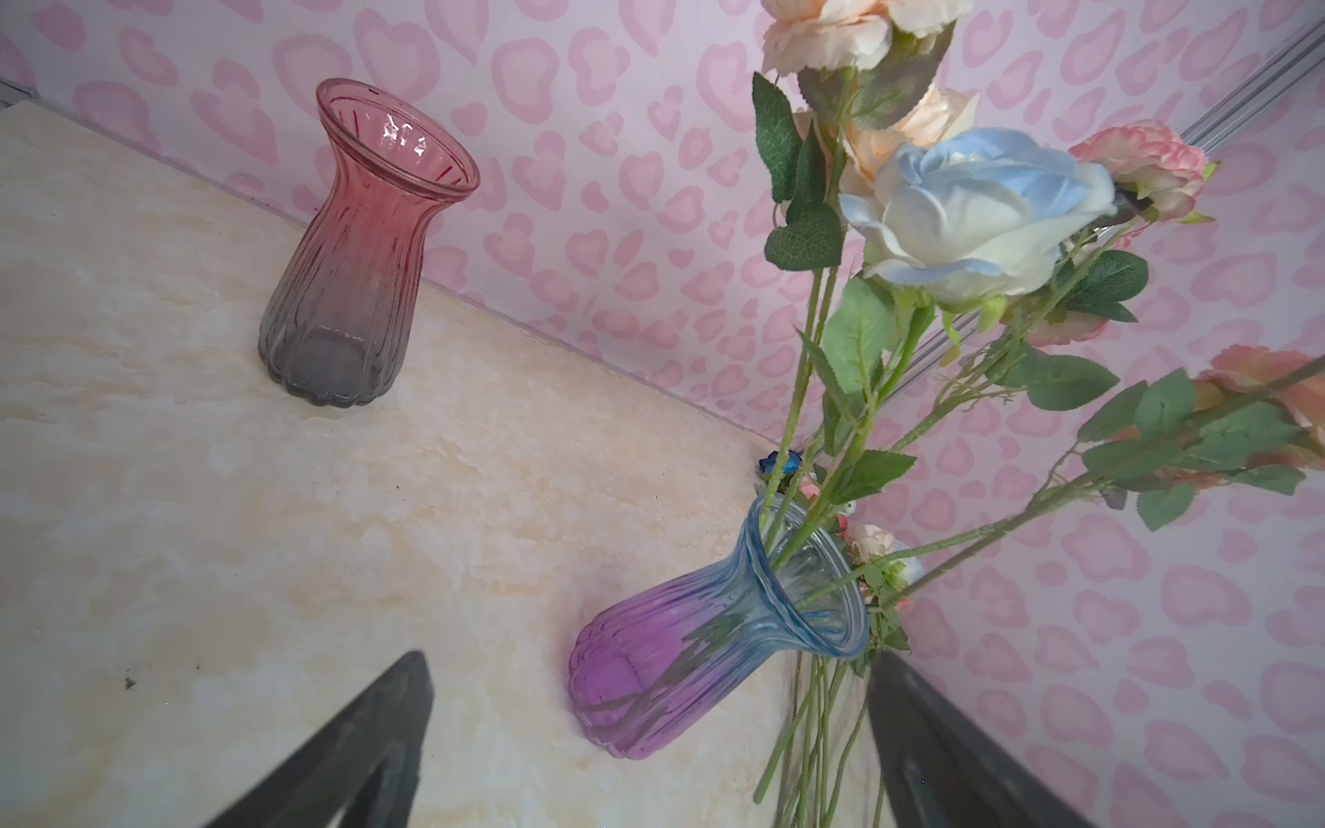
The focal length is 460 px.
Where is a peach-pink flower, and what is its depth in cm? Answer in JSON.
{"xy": [1143, 153], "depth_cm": 28.6}
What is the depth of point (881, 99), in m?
0.175
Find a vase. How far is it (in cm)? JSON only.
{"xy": [333, 337], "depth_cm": 35.8}
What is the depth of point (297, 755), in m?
0.069
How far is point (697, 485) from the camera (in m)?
0.673
